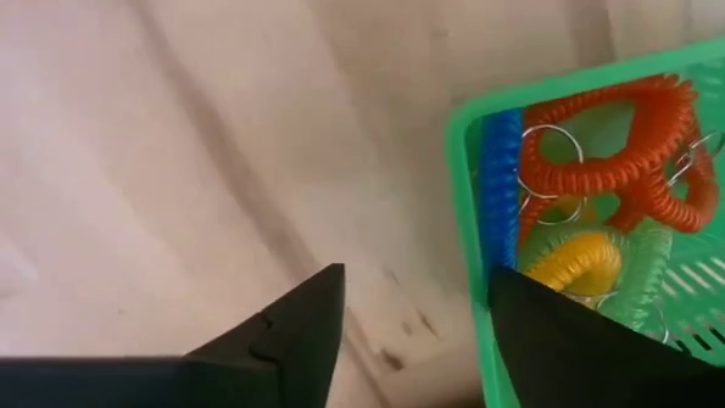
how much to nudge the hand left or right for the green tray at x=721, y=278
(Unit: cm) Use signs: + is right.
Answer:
12.4
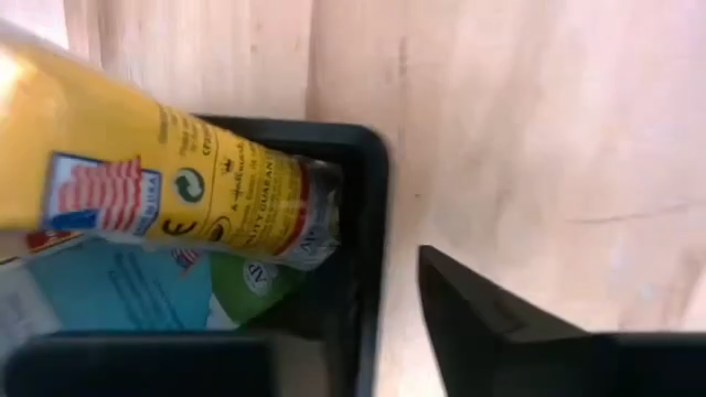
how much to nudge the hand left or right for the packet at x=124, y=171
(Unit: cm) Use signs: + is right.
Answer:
-4.8
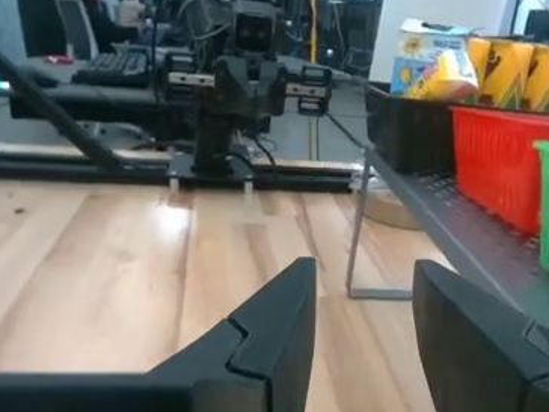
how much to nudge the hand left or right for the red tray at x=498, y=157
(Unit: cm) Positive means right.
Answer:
8.9
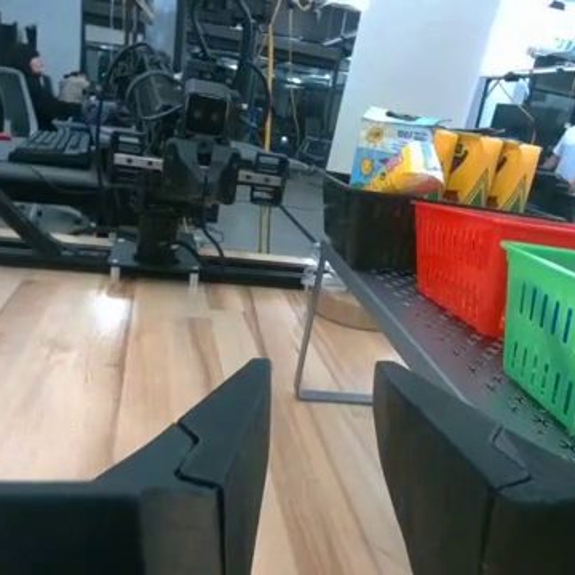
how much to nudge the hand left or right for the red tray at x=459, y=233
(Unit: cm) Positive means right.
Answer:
8.8
